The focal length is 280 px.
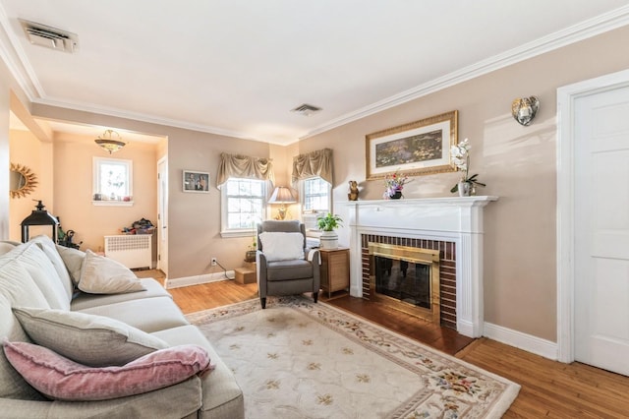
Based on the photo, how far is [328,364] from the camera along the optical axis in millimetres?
2152

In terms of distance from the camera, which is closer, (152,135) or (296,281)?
(296,281)

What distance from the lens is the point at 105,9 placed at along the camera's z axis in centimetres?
196

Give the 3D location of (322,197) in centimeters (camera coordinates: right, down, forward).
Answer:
(14, -20, 473)

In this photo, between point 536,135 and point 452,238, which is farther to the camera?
point 452,238

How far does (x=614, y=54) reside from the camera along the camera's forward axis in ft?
6.69

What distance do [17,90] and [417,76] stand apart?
401 cm

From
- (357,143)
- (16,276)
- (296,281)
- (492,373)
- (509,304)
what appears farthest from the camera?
(357,143)

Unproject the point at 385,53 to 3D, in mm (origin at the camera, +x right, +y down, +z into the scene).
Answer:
(630, -1378, 2516)

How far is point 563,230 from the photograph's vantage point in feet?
7.29

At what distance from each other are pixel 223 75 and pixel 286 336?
8.60 feet

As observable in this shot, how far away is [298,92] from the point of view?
3336mm

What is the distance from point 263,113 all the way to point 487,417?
12.6ft

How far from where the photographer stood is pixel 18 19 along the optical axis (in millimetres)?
2051

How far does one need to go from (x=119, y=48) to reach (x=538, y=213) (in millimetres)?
3783

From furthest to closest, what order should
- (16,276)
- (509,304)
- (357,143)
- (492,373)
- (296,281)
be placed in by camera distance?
(357,143), (296,281), (509,304), (492,373), (16,276)

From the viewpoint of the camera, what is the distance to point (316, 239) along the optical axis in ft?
15.3

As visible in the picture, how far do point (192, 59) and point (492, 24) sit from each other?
8.14ft

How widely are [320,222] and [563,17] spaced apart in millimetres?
3048

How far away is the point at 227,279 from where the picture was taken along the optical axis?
4.76m

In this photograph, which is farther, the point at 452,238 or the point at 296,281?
the point at 296,281

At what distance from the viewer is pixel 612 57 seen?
2.04 m

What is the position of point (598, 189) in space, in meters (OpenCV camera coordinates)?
(2.14, -0.15, 2.14)
